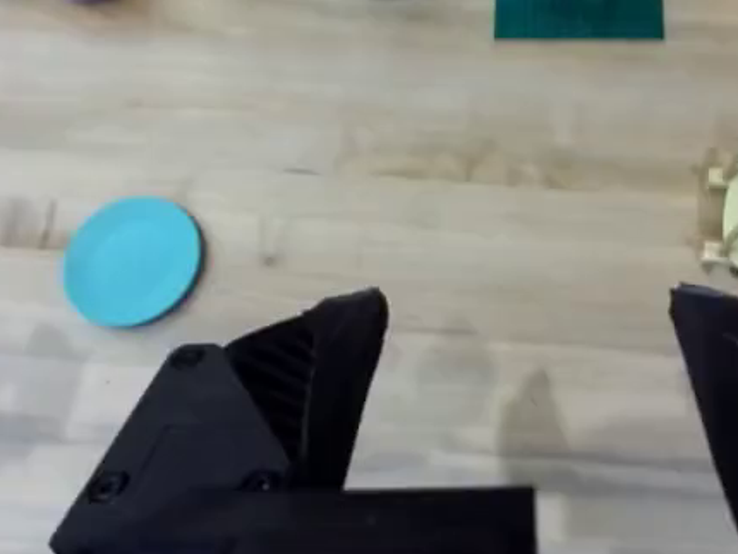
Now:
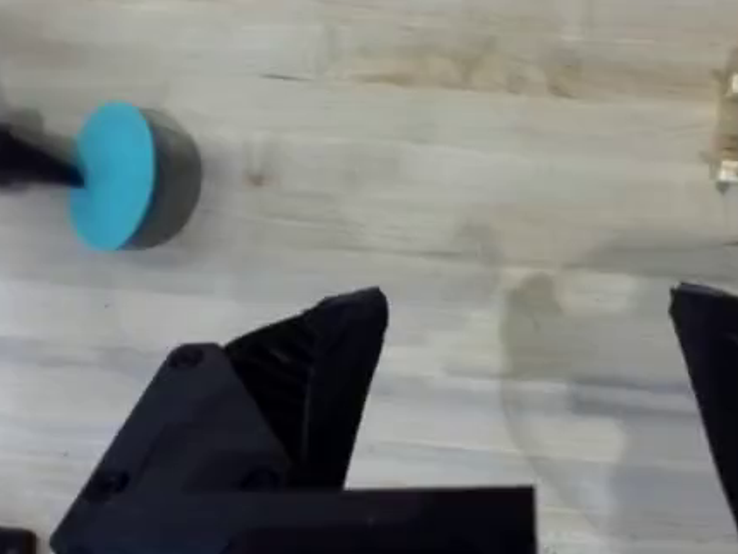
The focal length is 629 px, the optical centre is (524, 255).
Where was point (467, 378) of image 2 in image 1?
[464, 456]
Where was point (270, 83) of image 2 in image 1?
[290, 176]
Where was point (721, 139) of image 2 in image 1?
[703, 225]
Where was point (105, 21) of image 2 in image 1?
[146, 124]
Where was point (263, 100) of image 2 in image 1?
[282, 191]
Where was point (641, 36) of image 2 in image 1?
[625, 138]
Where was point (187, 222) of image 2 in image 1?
[200, 301]
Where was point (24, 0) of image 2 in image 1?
[77, 107]
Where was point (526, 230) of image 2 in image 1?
[523, 309]
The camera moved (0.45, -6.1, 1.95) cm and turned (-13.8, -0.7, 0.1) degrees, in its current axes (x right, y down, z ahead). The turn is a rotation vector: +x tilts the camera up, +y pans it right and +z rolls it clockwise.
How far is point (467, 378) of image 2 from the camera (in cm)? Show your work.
Match in image 1: (464, 456)
Lens distortion: small
With the camera's turn undone = (464, 456) rotated by (13.8, 0.7, -0.1) degrees = (475, 298)
Shift in y = 298 - 378 = -80 px
Pixels from centre = 298 - 255 = 43 px
Depth = (focal length · move down - pixels from centre · move ahead) / shift = (629 · (-6.1) - 43 · 1.95) / (-80) = (-3836.9 - 83.85) / (-80) = -3920.75 / (-80) = 49.0 cm
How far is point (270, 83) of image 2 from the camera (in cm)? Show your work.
Match in image 1: (290, 176)
Lens distortion: small
With the camera's turn undone = (290, 176) rotated by (13.8, 0.7, -0.1) degrees = (284, 15)
Shift in y = 15 - 83 = -68 px
Pixels from centre = 15 - 255 = -240 px
Depth = (focal length · move down - pixels from centre · move ahead) / shift = (629 · (-6.1) - (-240) · 1.95) / (-68) = (-3836.9 - (-468)) / (-68) = -3368.9 / (-68) = 49.5 cm
